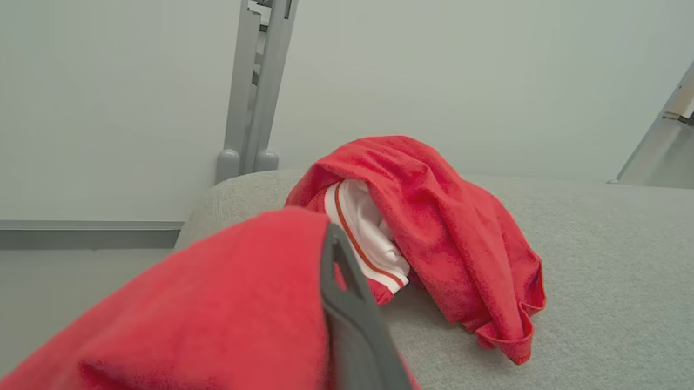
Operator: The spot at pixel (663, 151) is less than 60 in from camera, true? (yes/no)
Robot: no
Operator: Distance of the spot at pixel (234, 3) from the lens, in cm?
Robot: Its depth is about 66 cm.
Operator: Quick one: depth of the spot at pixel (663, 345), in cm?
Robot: Estimated at 36 cm.
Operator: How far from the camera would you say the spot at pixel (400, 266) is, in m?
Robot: Its depth is about 0.30 m.
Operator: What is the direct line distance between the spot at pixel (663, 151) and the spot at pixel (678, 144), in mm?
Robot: The distance is about 490 mm.
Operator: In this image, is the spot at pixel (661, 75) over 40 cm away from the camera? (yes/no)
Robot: yes
